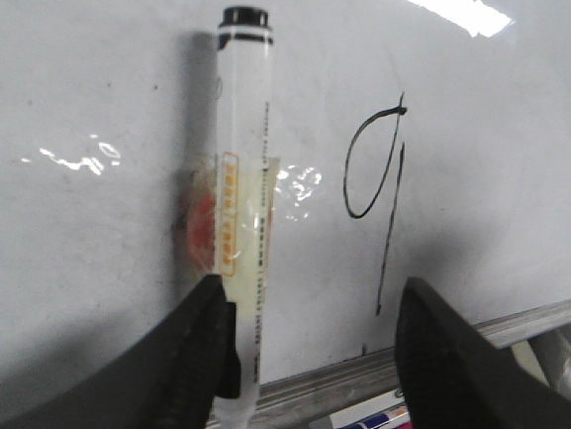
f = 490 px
The whiteboard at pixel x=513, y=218 lies roughly 20 centimeters from the fingertips.
